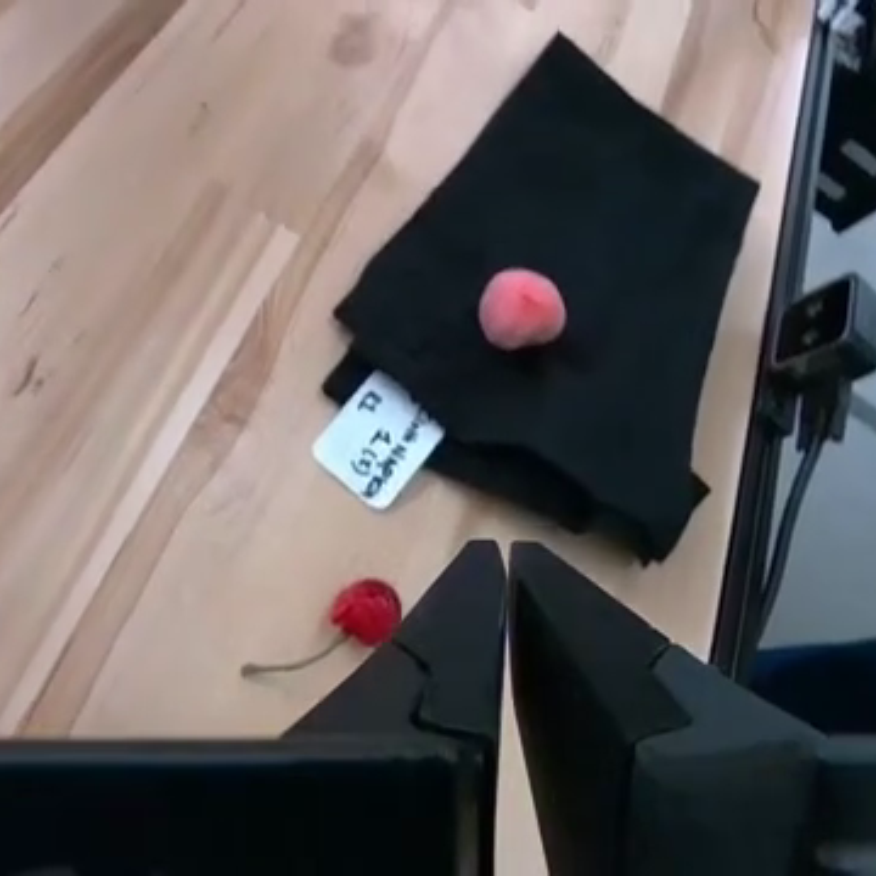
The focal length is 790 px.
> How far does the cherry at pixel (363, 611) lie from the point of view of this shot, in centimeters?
Estimated at 25.8 cm.
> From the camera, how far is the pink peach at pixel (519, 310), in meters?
The depth is 0.312 m.
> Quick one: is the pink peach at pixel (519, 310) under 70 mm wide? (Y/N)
Y
